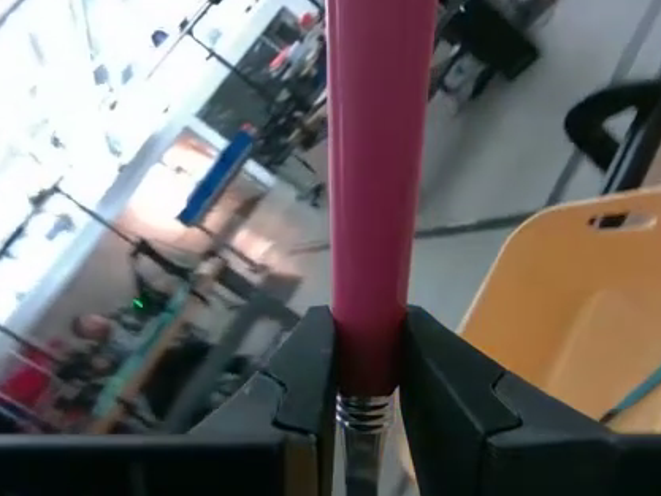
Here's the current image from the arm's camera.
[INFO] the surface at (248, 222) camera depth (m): 4.216
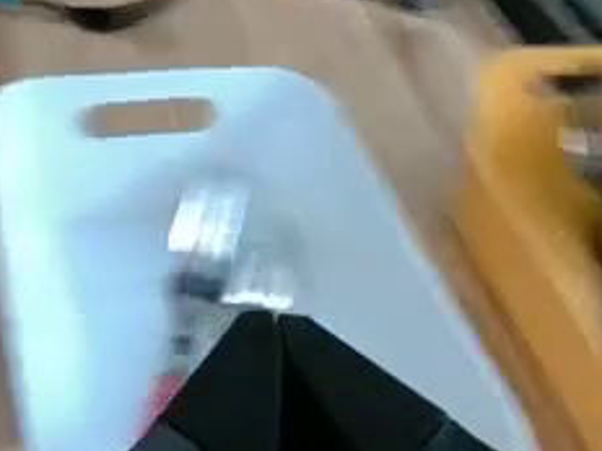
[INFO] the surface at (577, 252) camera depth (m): 0.433
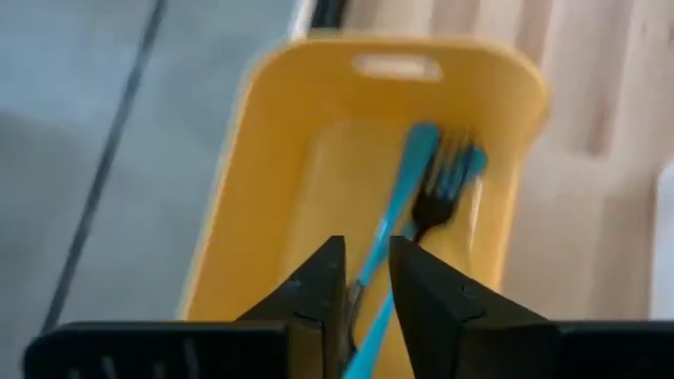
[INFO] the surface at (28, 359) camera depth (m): 0.035
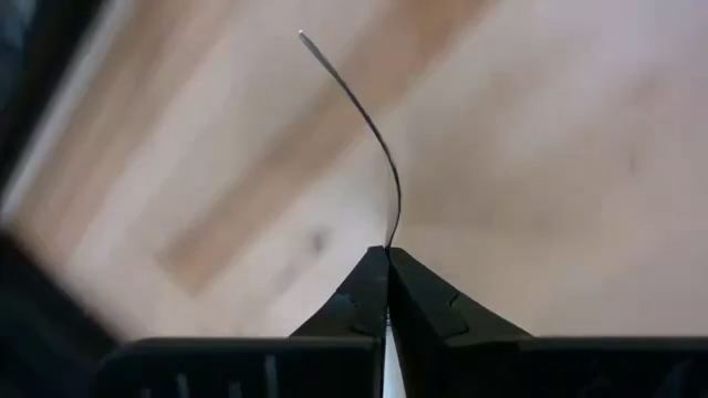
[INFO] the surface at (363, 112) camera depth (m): 0.112
